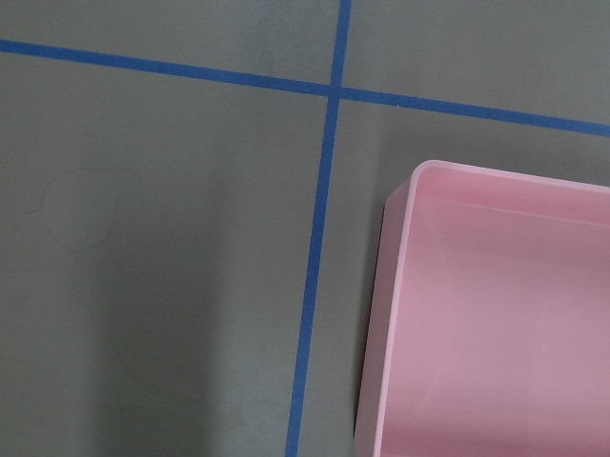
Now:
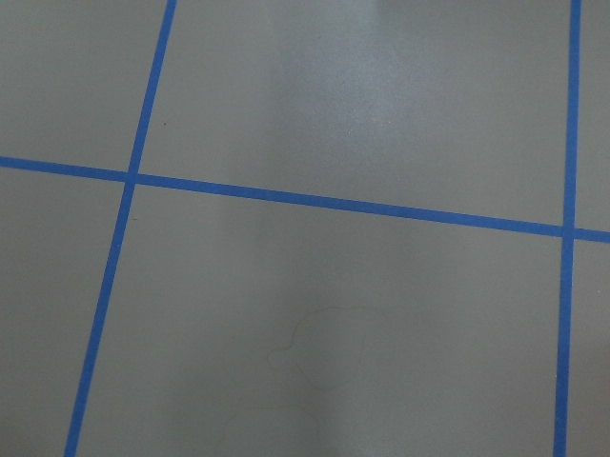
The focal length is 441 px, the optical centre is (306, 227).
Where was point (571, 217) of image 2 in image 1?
[339, 76]
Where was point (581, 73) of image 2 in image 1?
out of view
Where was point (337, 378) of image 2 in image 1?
[90, 240]
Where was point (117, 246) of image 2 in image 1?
out of view
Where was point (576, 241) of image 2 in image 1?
[341, 100]
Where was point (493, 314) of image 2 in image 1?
[253, 174]
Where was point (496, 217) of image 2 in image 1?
[261, 74]
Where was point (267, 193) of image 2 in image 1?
[11, 44]
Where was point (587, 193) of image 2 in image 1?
[357, 51]
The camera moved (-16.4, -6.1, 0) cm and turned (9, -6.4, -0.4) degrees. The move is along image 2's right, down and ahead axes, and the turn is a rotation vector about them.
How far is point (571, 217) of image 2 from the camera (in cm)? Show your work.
In image 1: (339, 76)
Lens distortion: small
Corrected for the turn = (339, 76) rotated by (-9, 6.4, 0.4) degrees = (388, 149)
Shift in x = 388 - 571 = -183 px
Pixels from centre = 388 - 306 = 82 px
Depth = (focal length · move right - pixels from centre · move ahead) / shift = (441 · (-16.4) - 82 · 0) / (-183) = (-7232.4 - 0) / (-183) = -7232.4 / (-183) = 39.5 cm
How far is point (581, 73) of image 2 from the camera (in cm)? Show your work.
In image 1: out of view, so can't triangulate
Depth by eye ≈ 41.6 cm
